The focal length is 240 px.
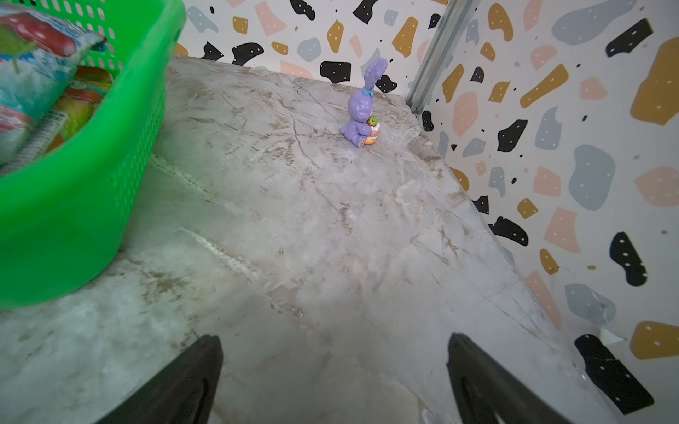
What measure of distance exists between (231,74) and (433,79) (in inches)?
12.99

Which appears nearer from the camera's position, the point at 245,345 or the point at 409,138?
the point at 245,345

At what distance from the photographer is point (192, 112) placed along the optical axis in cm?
26.1

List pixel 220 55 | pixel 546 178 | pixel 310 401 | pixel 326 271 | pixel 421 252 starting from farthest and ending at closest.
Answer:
pixel 220 55, pixel 546 178, pixel 421 252, pixel 326 271, pixel 310 401

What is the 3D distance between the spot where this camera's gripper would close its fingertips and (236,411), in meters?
0.07

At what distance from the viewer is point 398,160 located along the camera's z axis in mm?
303

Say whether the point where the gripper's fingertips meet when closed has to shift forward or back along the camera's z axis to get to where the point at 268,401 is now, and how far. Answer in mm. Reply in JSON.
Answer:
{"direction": "forward", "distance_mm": 34}

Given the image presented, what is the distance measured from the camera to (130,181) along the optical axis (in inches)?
5.93

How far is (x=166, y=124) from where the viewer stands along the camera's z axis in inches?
9.39

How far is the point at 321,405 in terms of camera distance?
0.439 feet

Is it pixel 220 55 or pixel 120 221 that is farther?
pixel 220 55

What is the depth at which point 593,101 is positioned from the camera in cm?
23.5

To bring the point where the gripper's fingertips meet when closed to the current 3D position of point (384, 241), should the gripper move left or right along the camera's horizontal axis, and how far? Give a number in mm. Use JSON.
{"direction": "right", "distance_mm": 45}

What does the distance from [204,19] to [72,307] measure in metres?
0.36

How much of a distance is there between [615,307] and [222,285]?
34.5 centimetres

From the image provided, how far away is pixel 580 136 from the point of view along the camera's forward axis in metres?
0.24

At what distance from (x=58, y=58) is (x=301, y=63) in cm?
30.6

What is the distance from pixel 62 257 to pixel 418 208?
0.26 metres

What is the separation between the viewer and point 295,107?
1.050ft

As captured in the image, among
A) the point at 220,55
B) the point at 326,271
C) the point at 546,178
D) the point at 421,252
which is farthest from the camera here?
the point at 220,55

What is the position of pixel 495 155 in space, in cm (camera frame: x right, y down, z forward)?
(21.8, -7.1, 32.3)

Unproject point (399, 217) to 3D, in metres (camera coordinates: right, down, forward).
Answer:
(0.065, 0.006, 0.240)

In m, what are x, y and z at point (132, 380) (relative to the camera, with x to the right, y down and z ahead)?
(-0.103, 0.081, 0.121)

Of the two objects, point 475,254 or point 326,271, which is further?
point 475,254

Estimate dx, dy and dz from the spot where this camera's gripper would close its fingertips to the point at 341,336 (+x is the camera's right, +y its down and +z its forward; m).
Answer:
(0.004, 0.027, 0.063)

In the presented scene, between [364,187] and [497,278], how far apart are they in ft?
0.50

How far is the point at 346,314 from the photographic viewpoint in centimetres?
16.8
